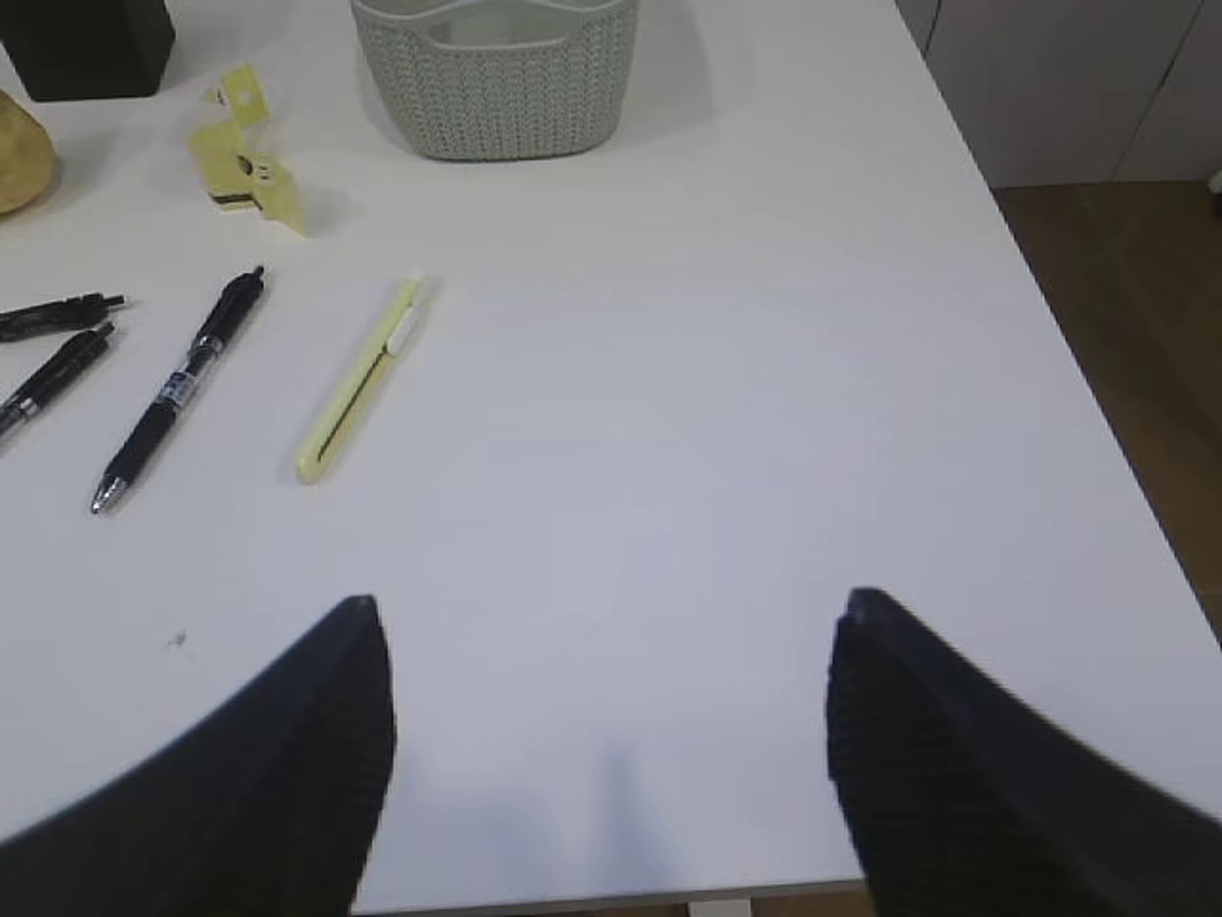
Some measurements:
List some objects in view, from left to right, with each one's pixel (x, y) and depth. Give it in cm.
gold round object: [27, 155]; 48.5 cm
black box: [62, 50]; 54.4 cm
black pen: [81, 350]; 43.1 cm
black pen: [83, 312]; 44.5 cm
black pen: [241, 295]; 45.3 cm
yellow pen: [323, 442]; 39.4 cm
gray plastic basket: [459, 79]; 48.1 cm

